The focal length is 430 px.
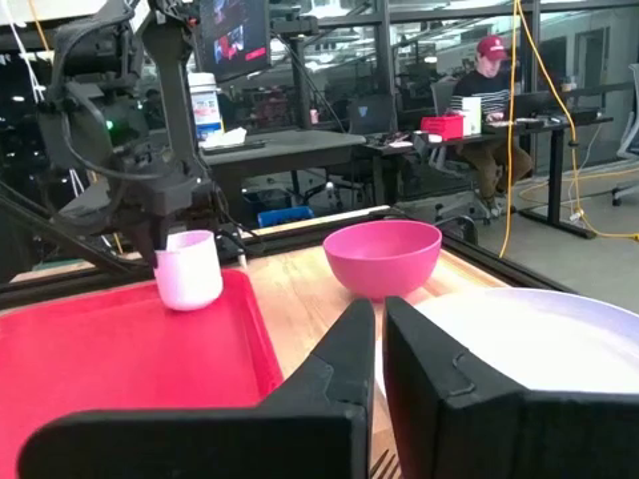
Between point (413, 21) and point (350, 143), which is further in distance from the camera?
point (413, 21)

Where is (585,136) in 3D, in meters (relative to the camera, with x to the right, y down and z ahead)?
(2.222, -0.863, 3.520)

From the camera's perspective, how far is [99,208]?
49.6 centimetres

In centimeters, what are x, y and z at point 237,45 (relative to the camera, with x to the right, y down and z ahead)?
(-23.1, -54.8, 122.6)

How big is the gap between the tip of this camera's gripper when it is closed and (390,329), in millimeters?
22

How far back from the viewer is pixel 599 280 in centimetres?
259.5

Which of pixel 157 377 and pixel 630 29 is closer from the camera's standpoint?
pixel 157 377

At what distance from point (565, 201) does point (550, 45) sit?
69.60 inches

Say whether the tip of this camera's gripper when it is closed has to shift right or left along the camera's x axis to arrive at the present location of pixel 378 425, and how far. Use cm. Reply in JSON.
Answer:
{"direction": "right", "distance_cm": 3.3}

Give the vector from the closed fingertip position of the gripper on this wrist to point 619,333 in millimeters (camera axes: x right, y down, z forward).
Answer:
(258, 66, 271)

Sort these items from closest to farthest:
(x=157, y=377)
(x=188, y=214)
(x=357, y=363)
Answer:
(x=357, y=363), (x=157, y=377), (x=188, y=214)

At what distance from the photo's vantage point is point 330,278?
25.12 inches

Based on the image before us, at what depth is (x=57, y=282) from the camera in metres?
0.710

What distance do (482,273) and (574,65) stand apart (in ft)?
16.547

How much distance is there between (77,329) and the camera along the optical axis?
0.570 meters

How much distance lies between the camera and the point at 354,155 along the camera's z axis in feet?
4.031

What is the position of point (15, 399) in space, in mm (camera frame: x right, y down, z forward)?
(-305, 161, 439)

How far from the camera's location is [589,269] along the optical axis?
9.030ft

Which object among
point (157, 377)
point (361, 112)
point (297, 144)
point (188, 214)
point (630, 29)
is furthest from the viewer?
point (630, 29)

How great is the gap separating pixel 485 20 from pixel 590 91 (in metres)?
1.438

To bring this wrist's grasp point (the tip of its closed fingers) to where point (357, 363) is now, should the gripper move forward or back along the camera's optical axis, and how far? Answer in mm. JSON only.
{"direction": "back", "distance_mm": 40}

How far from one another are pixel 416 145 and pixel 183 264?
2387mm

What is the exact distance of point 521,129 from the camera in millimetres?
2959

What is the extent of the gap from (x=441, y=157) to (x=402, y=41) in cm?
155.3

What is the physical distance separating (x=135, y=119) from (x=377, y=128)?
3185mm

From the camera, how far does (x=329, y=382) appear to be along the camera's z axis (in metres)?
0.063

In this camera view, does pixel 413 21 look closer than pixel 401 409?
No
